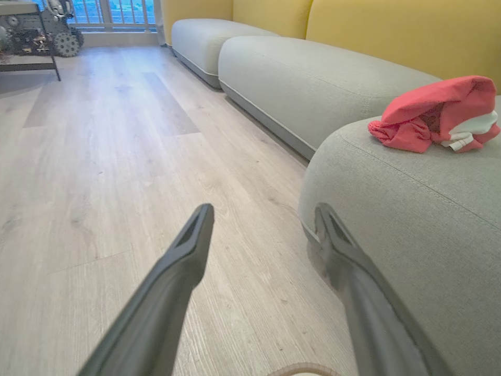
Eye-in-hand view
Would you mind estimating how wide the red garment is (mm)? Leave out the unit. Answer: 94
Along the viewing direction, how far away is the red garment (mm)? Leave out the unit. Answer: 391
